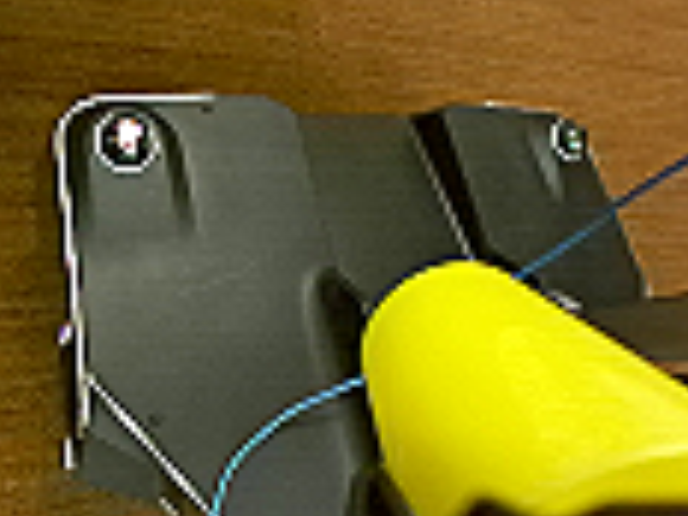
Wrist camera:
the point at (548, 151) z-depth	28 in
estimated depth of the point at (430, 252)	24 in
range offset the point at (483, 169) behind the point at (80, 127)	8 in
